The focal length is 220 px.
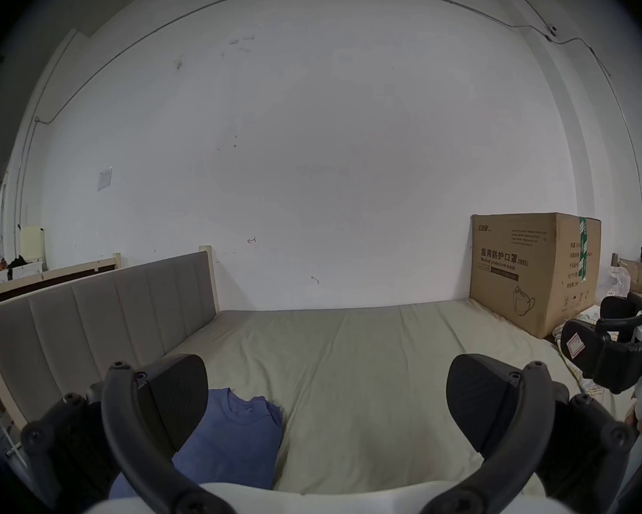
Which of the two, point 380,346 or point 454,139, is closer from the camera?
point 380,346

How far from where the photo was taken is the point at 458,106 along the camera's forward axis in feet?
3.108

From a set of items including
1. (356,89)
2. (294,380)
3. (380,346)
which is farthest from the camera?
(356,89)

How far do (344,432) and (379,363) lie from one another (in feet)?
0.955

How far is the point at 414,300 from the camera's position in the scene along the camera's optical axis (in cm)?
112.9

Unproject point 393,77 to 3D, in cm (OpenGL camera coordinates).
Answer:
(42.8, 107.6, -95.6)

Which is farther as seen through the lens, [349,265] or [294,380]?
[349,265]

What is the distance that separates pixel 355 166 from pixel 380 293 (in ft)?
2.259

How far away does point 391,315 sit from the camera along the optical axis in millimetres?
992

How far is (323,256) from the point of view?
44.07 inches

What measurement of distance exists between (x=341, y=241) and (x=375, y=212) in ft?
0.761

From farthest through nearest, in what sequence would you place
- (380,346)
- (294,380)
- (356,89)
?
(356,89) → (380,346) → (294,380)

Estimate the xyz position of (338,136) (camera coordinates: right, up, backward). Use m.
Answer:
(0.089, 0.638, -1.034)

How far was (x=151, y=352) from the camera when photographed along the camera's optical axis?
0.582 m

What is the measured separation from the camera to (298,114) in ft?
3.357

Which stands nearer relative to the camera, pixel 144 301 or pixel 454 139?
pixel 144 301

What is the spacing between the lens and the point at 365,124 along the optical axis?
1.016 metres

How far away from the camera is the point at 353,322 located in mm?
938

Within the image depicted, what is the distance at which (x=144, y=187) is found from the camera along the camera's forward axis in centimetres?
109.6

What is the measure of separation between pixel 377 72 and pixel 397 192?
2.525ft

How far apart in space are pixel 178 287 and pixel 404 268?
3.650 ft

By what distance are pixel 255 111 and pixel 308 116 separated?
1.021 ft

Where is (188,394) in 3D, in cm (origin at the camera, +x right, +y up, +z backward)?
(-5.3, -5.4, -6.4)
